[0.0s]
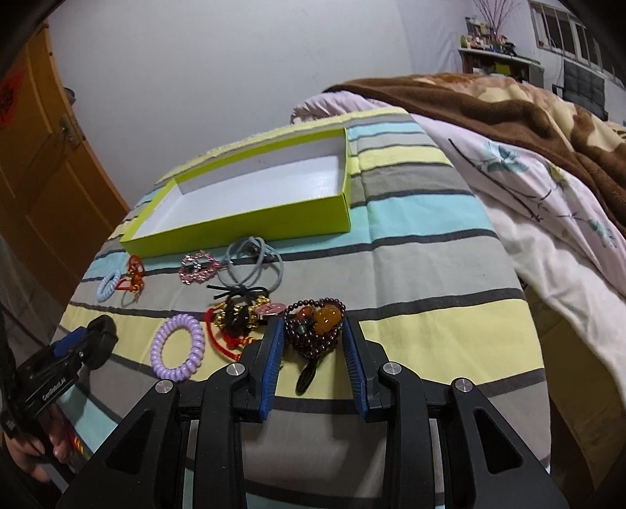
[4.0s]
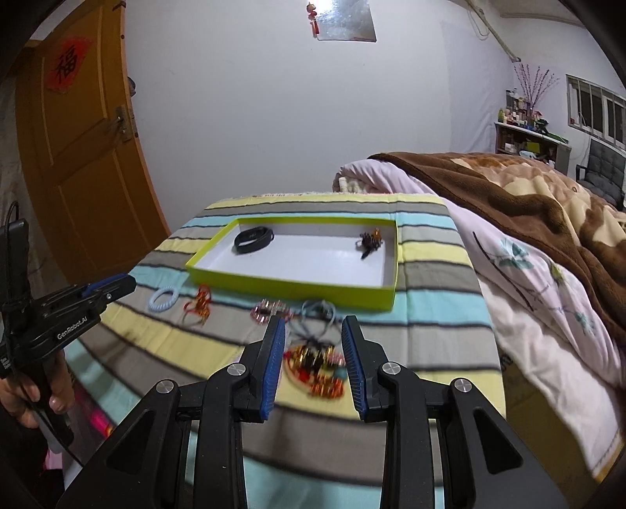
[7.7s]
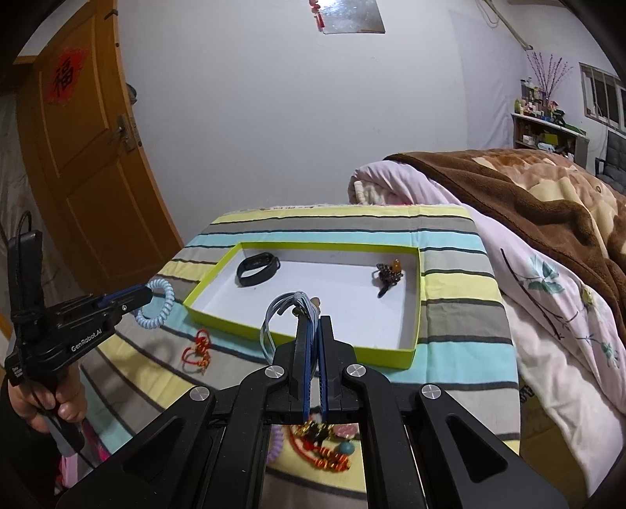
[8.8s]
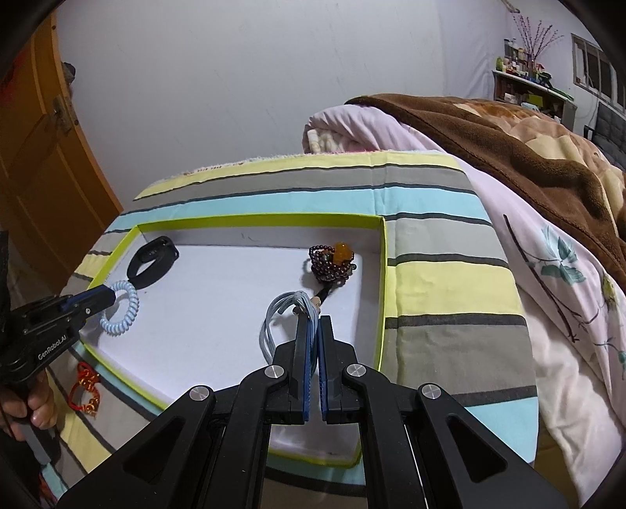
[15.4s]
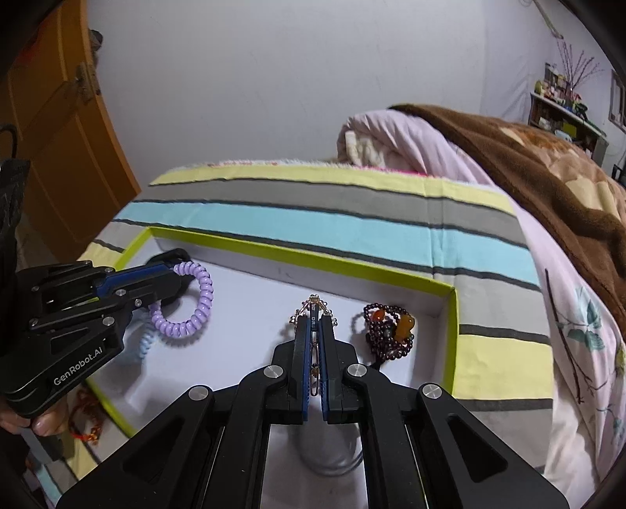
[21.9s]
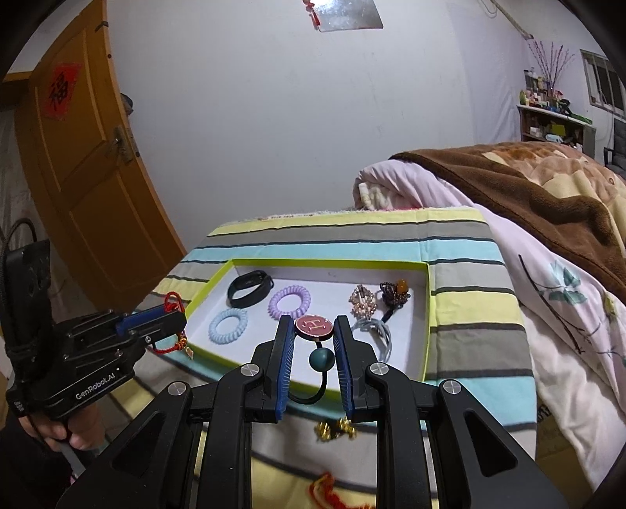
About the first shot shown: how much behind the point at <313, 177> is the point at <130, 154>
About 716 mm
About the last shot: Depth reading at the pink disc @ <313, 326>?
About 116 mm
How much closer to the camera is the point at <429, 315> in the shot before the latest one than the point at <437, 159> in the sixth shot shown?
412 mm
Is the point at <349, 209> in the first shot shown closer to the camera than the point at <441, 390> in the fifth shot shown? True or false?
False
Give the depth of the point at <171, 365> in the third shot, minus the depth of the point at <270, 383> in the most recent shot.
170 mm
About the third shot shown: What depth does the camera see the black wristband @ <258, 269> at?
About 368 mm
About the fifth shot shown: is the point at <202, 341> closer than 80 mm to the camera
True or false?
False
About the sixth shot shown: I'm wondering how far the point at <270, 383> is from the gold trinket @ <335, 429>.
About 121 mm
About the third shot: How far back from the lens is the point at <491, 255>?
About 351 mm
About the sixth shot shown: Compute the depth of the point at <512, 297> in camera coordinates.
About 195 mm
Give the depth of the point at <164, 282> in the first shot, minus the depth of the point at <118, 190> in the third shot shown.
-639 mm
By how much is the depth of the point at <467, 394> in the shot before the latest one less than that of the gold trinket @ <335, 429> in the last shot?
47 mm
